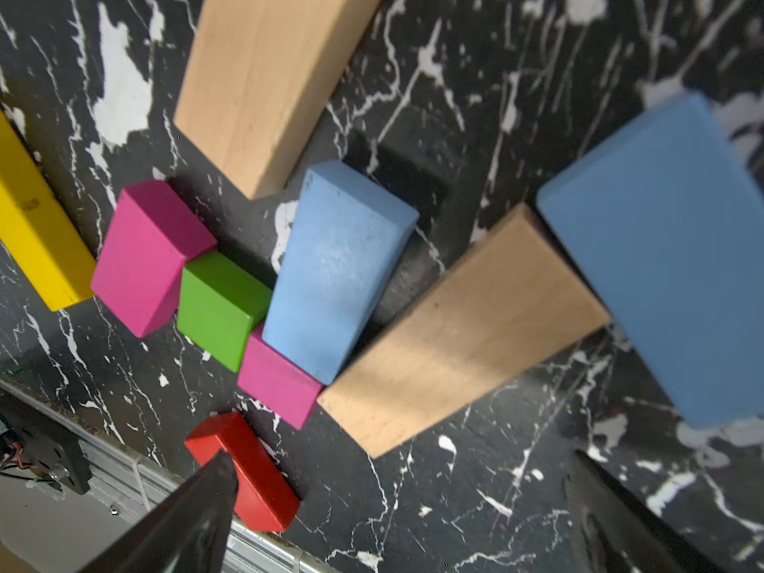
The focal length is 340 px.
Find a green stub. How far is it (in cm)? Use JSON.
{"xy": [224, 300], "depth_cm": 11.5}
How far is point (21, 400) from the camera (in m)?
0.27
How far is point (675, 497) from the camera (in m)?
0.10
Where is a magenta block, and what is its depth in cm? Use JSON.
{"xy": [158, 235], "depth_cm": 11.3}
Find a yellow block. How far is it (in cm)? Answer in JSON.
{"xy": [52, 266], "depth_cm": 14.4}
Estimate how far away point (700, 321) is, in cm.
6.7
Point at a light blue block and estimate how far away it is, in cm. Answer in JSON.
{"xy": [660, 214], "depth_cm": 6.2}
